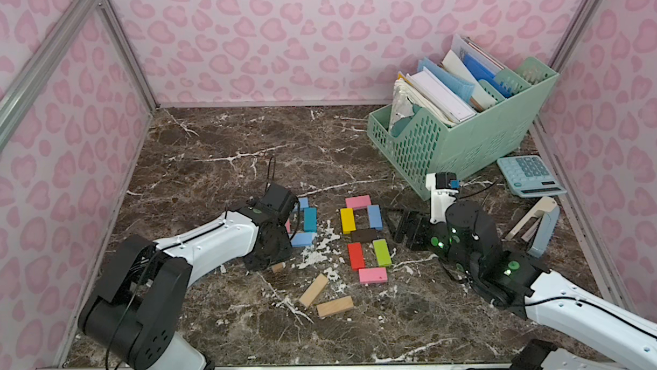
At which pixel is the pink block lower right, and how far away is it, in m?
(370, 275), 0.888 m
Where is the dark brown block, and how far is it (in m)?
(359, 235), 0.949 m
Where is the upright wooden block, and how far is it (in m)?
(340, 304), 0.844 m
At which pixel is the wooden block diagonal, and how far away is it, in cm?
(307, 298), 85.9 cm
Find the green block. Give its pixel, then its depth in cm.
(381, 246), 92.3 cm
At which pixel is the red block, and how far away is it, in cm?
(356, 253), 92.2 cm
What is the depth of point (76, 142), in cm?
92.3
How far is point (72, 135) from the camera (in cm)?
91.6
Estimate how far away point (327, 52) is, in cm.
114.5
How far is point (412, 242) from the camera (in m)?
0.704
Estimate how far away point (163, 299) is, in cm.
45.2
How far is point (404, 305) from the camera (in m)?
0.858
